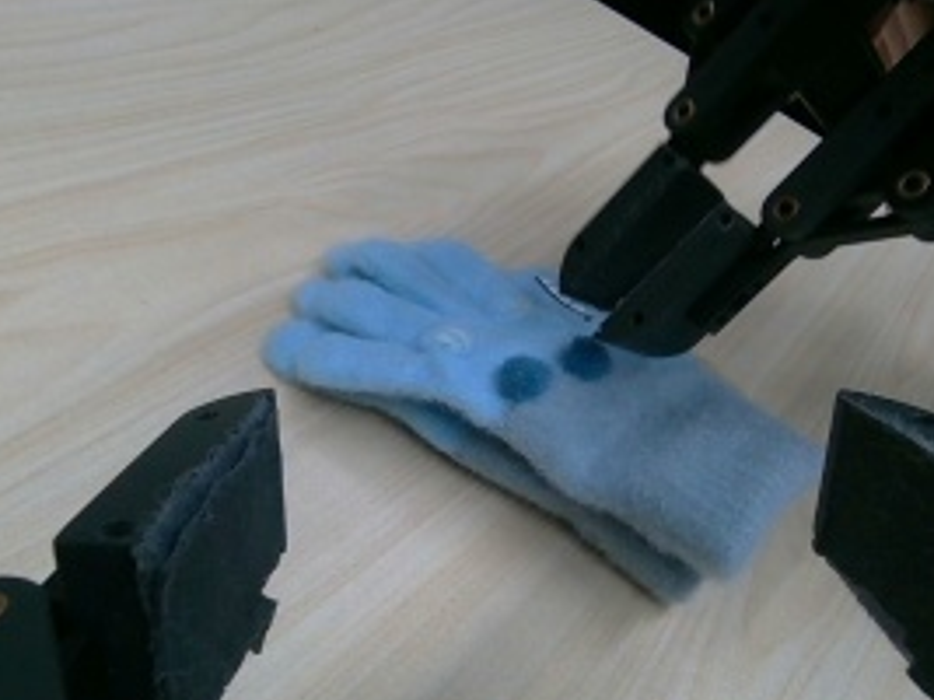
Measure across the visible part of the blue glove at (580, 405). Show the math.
Actual size ≈ 13.2 cm
Opposite edges: (316, 281), (788, 503)
Size in pixels = √((788 − 316)² + (503 − 281)²) = 522 px
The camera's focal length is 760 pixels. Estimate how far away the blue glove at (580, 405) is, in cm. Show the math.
Depth = focal length × actual size ÷ size in pixels = 760 × 13.2 ÷ 522 = 19.2 cm
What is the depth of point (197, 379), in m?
0.184
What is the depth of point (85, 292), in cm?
19.1
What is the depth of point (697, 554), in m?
0.161
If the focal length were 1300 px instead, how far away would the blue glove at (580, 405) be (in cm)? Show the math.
Depth = focal length × actual size ÷ size in pixels = 1300 × 13.2 ÷ 522 = 32.9 cm
